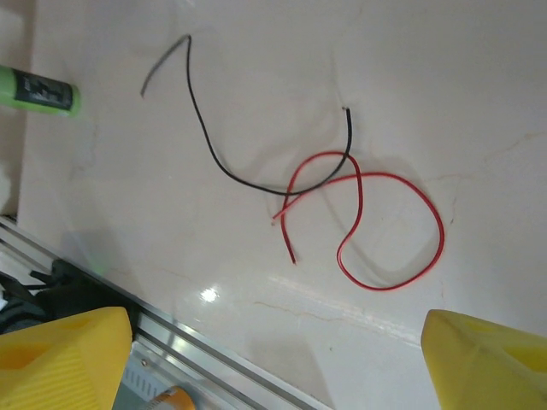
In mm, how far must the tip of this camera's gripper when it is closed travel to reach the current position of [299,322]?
240

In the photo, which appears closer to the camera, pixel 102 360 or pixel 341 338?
pixel 102 360

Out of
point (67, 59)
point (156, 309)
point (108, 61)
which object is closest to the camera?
point (156, 309)

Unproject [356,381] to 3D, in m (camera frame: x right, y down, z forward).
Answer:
(0.075, 0.155, 0.292)

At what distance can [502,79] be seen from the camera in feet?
0.768

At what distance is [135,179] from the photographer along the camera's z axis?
0.431 meters

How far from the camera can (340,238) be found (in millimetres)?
296

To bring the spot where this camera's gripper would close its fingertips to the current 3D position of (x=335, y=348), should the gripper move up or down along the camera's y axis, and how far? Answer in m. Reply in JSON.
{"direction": "down", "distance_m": 0.095}

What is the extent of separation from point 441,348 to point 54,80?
0.553 meters

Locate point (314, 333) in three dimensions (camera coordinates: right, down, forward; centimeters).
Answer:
(3.9, 12.0, 31.2)

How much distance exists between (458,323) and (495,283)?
19.8 centimetres

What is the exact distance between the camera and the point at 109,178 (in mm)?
458

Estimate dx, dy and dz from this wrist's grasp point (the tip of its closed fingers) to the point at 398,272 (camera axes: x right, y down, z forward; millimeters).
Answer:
(102, 21, 179)

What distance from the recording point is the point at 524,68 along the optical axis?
0.748 feet

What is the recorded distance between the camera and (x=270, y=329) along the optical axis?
13.21 inches

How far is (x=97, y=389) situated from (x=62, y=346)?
0.061ft

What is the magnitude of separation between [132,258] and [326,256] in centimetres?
26.8

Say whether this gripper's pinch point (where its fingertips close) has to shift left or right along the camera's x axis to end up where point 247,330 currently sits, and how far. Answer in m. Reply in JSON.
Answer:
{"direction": "left", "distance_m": 0.027}

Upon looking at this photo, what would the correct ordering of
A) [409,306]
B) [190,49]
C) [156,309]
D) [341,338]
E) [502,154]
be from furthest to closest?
[156,309]
[190,49]
[341,338]
[409,306]
[502,154]

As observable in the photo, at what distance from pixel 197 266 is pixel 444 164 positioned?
0.270 metres

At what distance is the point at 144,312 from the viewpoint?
1.418 ft

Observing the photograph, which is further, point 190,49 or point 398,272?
point 190,49

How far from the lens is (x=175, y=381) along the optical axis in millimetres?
405

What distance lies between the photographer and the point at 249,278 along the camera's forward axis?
0.346 metres

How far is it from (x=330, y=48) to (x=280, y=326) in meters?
0.265

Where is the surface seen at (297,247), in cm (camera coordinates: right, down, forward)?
(2.4, 4.0, 31.7)
